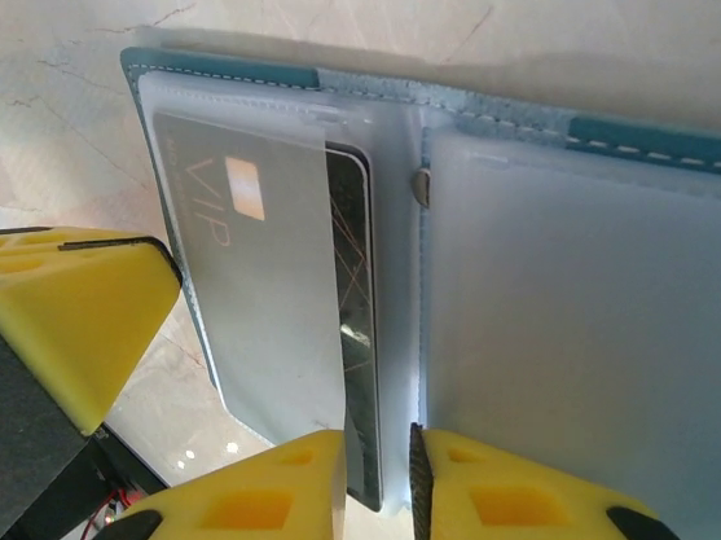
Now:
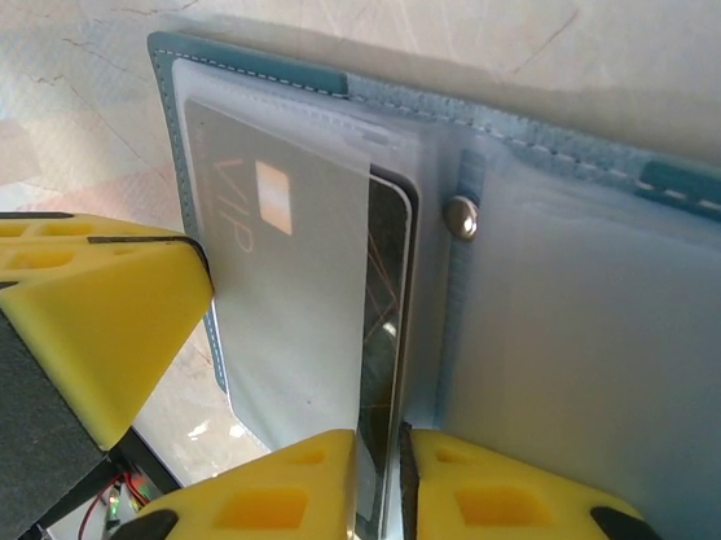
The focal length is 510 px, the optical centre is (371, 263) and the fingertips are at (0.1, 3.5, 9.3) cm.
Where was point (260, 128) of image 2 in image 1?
[224, 126]
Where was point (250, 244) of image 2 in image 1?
[227, 237]
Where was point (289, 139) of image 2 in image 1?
[251, 131]
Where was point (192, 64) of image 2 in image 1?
[161, 75]
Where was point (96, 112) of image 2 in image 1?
[74, 129]
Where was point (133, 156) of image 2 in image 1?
[114, 168]
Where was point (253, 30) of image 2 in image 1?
[219, 40]
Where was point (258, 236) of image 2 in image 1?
[233, 229]
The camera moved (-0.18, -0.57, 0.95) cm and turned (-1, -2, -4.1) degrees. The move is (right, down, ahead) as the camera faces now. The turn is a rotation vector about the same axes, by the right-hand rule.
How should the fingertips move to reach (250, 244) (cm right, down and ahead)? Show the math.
Match in image 1: (227, 237)
Lens distortion: small
With the camera's turn undone = (227, 237) rotated by (1, 2, 4.1) degrees = (248, 219)
Parallax in y = 219 - 244 = -25 px
Pixels from centre = 219 - 263 = -44 px
Depth = (focal length × move down - pixels from centre × move ahead) / parallax = (510 × (-0.57) - (-44) × 0.95) / (-25) = (-290.7 - (-41.8)) / (-25) = -248.9 / (-25) = 10.0 cm
Right of the camera = (x - centre x) × depth / focal length = (250 - 371) × 10.0 / 510 = -2.4 cm
Down from the camera = (y - centre y) × depth / focal length = (244 - 263) × 10.0 / 510 = -0.4 cm
From the fingertips = (right, down, depth) - fingertips = (-2.4, -0.4, 10.0) - (0.1, 3.5, 9.3) = (-2.5, -3.9, 0.7) cm
Between the fingers? no
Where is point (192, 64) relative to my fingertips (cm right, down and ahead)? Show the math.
Match in image 1: (161, 75)
Lens distortion: small
With the camera's turn undone = (161, 75) rotated by (1, 2, 4.1) degrees = (194, 54)
Parallax in y = 54 - 64 = -10 px
Pixels from centre = 54 - 263 = -209 px
Depth = (focal length × move down - pixels from centre × move ahead) / parallax = (510 × (-0.57) - (-209) × 0.95) / (-10) = (-290.7 - (-198.55)) / (-10) = -92.15 / (-10) = 9.2 cm
Right of the camera = (x - centre x) × depth / focal length = (192 - 371) × 9.2 / 510 = -3.2 cm
Down from the camera = (y - centre y) × depth / focal length = (64 - 263) × 9.2 / 510 = -3.6 cm
From the fingertips = (right, down, depth) - fingertips = (-3.2, -3.6, 9.2) - (0.1, 3.5, 9.3) = (-3.3, -7.1, -0.1) cm
Between the fingers? no
